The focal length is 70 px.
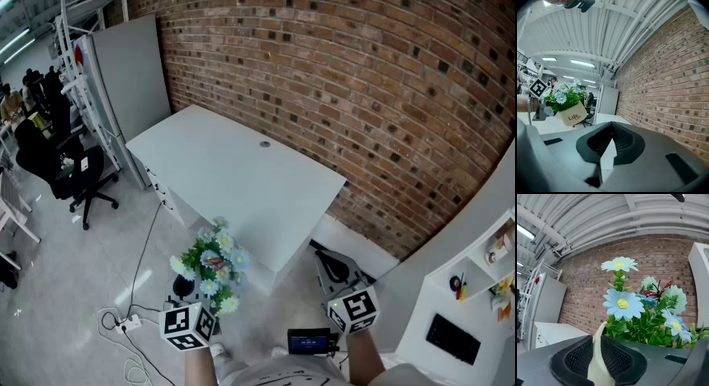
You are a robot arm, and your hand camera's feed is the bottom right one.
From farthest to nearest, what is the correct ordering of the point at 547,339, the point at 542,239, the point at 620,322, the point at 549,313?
1. the point at 542,239
2. the point at 549,313
3. the point at 547,339
4. the point at 620,322

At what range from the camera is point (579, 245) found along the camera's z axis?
1520mm

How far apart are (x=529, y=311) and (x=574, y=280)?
1.082 meters

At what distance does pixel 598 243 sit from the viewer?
157.0 cm

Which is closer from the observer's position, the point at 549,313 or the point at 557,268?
the point at 549,313

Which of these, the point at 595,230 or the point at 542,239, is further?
the point at 542,239

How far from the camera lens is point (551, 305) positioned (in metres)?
1.032

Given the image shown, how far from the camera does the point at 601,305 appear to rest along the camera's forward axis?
102.5 centimetres

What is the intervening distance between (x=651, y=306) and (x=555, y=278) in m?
2.290

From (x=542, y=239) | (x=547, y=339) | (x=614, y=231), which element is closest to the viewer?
(x=547, y=339)

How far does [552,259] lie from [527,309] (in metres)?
2.002

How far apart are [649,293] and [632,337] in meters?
0.085

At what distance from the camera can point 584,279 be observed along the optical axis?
1344mm

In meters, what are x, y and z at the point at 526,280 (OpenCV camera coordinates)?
(-4.146, -0.657, 2.128)

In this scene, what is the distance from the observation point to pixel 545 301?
0.929m

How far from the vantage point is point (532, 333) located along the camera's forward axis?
617 mm

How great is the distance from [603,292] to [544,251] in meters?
2.536

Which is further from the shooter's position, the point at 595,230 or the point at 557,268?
the point at 557,268

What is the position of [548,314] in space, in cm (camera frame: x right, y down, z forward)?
(-114.6, 42.0, 95.3)

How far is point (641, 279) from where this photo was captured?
971 millimetres

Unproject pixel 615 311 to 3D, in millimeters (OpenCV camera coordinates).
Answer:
(4, 29, 99)

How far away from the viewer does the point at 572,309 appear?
1.190m

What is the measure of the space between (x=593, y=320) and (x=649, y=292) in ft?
3.304
